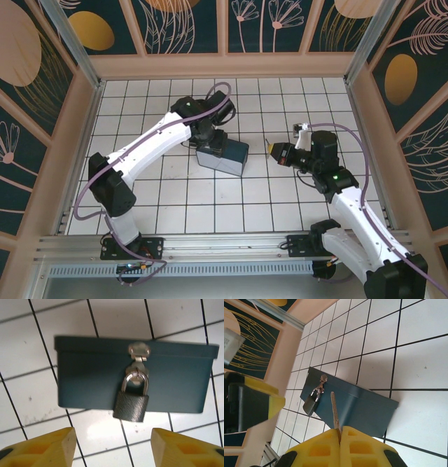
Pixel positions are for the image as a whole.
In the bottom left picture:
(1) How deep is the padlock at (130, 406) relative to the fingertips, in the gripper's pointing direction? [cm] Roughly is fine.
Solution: 5 centimetres.
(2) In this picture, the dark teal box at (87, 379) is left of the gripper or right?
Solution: Left.
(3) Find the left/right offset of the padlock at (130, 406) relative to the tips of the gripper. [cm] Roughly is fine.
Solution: 2 centimetres to the right.
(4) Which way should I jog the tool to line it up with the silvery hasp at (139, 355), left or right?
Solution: Right.
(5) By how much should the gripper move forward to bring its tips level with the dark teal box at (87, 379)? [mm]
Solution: 60 millimetres.
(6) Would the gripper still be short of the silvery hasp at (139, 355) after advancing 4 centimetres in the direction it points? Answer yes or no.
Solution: Yes.
